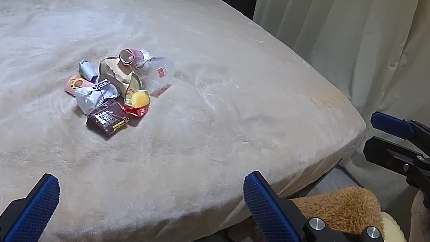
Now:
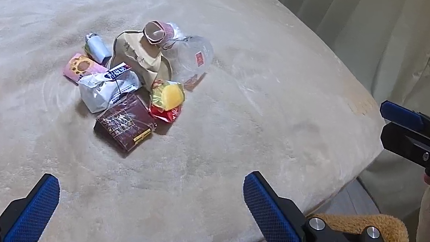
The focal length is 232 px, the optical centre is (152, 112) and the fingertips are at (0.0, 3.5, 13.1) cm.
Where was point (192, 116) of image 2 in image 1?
[156, 113]
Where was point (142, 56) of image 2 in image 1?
[118, 73]
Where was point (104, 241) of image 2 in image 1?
[93, 196]
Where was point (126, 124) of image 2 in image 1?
[107, 117]
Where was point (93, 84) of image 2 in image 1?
[84, 93]
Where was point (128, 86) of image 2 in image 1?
[110, 94]
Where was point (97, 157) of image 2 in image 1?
[88, 141]
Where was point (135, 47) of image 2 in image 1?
[113, 68]
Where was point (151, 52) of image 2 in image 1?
[125, 71]
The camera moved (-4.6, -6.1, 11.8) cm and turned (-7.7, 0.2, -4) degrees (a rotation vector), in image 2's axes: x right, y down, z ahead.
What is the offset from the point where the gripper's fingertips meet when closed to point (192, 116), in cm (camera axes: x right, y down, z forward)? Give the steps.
Match in image 1: (156, 113)
Lens distortion: small
Without the rotation = (156, 113) rotated by (7.7, -0.2, 4) degrees = (156, 82)
Parallax in x = 156 - 192 = -36 px
Pixels from centre = 156 - 152 = 4 px
Depth = (focal length × move right - pixels from centre × move ahead) / parallax = (232 × (-4.6) - 4 × 11.8) / (-36) = (-1067.2 - 47.2) / (-36) = -1114.4 / (-36) = 31.0 cm
Right of the camera = (x - centre x) × depth / focal length = (192 - 152) × 31.0 / 232 = 5.3 cm
Down from the camera = (y - centre y) × depth / focal length = (116 - 112) × 31.0 / 232 = 0.5 cm
From the fingertips = (right, down, depth) - fingertips = (5.3, 0.5, 31.0) - (0.0, 3.5, 13.1) = (5.3, -3.0, 17.9) cm
Between the fingers? no
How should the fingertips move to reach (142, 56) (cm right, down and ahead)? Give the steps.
Match in image 1: (118, 73)
Lens distortion: small
Without the rotation = (118, 73) rotated by (7.7, -0.2, 4) degrees = (120, 38)
Parallax in x = 120 - 142 = -22 px
Pixels from centre = 120 - 152 = -32 px
Depth = (focal length × move right - pixels from centre × move ahead) / parallax = (232 × (-4.6) - (-32) × 11.8) / (-22) = (-1067.2 - (-377.6)) / (-22) = -689.6 / (-22) = 31.3 cm
Right of the camera ≈ -1.5 cm
Down from the camera ≈ -7.8 cm
From the fingertips = (right, down, depth) - fingertips = (-1.5, -7.8, 31.3) - (0.0, 3.5, 13.1) = (-1.5, -11.3, 18.2) cm
Between the fingers? no
